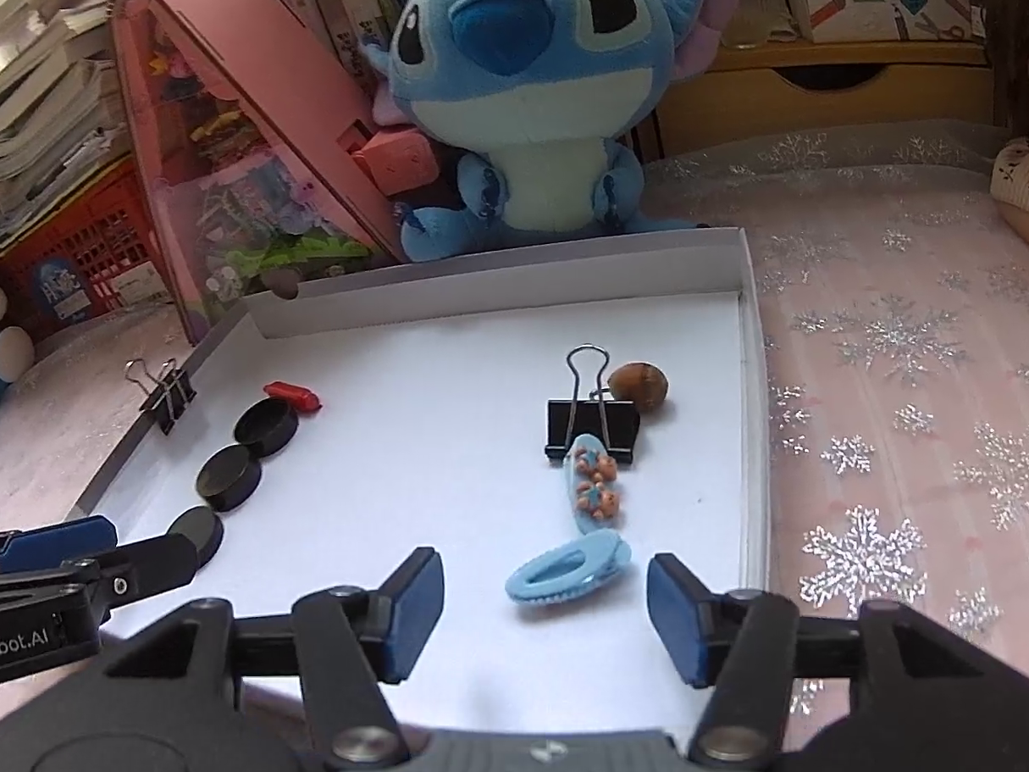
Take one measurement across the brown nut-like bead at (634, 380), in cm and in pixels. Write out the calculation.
Real size ≈ 2.2 cm
Edge pixels: (615, 369), (665, 399)
Size in the image = √((665 - 615)² + (399 - 369)²) = 58 px
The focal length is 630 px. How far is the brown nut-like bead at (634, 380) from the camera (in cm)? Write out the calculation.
Depth = focal length · real size / size in the image = 630 · 2.2 / 58 = 23.9 cm
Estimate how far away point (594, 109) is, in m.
0.279
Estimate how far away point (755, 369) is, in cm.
22.0
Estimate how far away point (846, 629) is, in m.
0.082
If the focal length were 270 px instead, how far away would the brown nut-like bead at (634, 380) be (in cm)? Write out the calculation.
Depth = focal length · real size / size in the image = 270 · 2.2 / 58 = 10.2 cm
